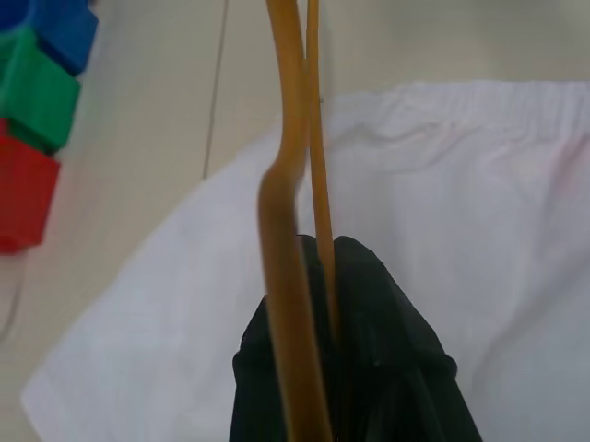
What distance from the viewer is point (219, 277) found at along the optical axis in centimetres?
24.7

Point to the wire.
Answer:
[285,183]

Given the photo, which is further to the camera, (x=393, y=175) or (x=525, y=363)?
(x=393, y=175)

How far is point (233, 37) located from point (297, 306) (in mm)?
351

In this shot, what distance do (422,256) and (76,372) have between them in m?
0.256

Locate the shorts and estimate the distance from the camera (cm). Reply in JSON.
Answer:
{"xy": [479, 183], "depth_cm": 20.0}

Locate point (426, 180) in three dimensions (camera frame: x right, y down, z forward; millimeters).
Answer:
(78, -26, 214)

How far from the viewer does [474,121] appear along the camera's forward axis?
217 millimetres

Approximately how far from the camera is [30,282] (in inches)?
13.13

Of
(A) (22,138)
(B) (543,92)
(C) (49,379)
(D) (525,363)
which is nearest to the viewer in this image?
(D) (525,363)

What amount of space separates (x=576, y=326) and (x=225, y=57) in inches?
13.26

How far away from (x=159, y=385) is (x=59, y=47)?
420 millimetres

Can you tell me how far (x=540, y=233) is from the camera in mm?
180

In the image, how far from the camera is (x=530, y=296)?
0.564ft

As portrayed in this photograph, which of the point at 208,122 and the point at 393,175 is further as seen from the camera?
the point at 208,122

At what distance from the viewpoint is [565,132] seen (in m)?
0.194

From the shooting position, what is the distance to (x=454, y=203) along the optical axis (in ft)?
0.664

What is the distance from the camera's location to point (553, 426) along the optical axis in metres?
0.152

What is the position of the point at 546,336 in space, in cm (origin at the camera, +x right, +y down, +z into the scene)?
(11.5, 5.1, 16.4)
